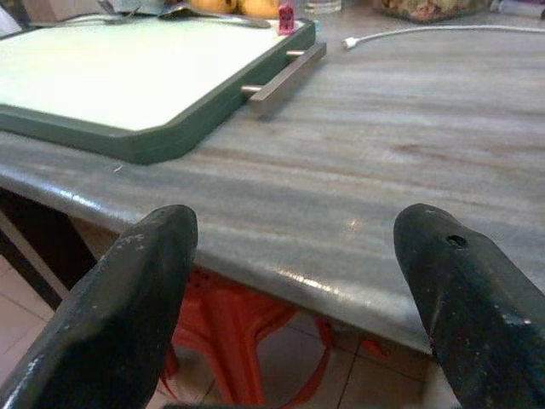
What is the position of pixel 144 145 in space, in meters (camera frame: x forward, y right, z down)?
(0.216, -0.080, -0.038)

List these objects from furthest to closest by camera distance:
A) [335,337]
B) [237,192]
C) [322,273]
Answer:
[335,337] → [237,192] → [322,273]

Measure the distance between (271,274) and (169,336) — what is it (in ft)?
0.240

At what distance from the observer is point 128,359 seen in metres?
0.063

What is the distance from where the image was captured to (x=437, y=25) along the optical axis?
408 mm

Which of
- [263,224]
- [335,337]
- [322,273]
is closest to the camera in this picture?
[322,273]

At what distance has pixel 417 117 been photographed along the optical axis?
240 mm

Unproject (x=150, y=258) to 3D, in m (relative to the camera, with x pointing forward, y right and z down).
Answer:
(0.070, -0.025, 0.011)

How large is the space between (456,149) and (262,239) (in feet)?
0.435

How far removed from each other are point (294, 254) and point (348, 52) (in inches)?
11.09

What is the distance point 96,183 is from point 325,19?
39.9cm

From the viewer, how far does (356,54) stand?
1.149 ft

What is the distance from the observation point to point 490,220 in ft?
0.525

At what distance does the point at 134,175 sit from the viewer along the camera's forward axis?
8.53 inches

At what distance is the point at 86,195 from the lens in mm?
207

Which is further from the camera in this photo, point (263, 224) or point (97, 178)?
point (97, 178)

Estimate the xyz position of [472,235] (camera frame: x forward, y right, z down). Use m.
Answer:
(0.076, 0.045, 0.007)

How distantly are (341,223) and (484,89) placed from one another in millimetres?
190

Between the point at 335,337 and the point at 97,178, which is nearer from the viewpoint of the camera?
the point at 97,178

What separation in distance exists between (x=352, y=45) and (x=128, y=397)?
381mm

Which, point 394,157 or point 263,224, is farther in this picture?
point 394,157

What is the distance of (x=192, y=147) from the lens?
23.5 centimetres

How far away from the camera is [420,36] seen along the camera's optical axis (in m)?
0.379
